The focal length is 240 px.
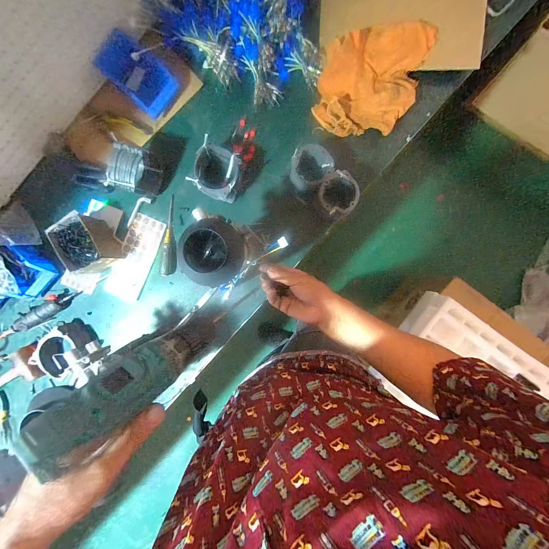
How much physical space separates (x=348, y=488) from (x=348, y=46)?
32.75 inches

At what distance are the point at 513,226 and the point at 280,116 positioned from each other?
1361mm

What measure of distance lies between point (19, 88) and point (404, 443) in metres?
0.97

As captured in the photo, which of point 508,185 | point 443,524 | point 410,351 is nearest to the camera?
point 443,524

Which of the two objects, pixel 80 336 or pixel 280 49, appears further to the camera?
pixel 80 336

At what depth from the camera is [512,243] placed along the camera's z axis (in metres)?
1.28

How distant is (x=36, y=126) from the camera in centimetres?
64.2

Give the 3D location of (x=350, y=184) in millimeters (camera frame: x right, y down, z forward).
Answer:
(191, -225, 612)

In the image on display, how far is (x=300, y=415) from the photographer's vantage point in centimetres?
25.6

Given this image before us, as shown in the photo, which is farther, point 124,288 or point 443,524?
point 124,288

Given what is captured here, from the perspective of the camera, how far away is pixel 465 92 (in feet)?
3.66

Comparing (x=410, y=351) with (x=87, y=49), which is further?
(x=87, y=49)

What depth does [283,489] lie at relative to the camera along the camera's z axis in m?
0.19

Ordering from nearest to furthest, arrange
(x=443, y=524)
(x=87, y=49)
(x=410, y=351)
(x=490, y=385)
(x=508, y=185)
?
(x=443, y=524)
(x=490, y=385)
(x=410, y=351)
(x=87, y=49)
(x=508, y=185)

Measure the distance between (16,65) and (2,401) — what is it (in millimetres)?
893

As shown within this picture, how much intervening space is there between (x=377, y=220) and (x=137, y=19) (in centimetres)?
127.4

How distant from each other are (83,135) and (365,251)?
1.43m

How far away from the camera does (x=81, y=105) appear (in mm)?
674

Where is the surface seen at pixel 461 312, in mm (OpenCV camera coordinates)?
(631, 129, 823)

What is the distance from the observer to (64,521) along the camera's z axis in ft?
0.67

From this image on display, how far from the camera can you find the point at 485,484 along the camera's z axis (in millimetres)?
150

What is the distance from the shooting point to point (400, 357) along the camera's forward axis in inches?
14.55

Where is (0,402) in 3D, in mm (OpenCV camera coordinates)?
(-814, 380, 725)
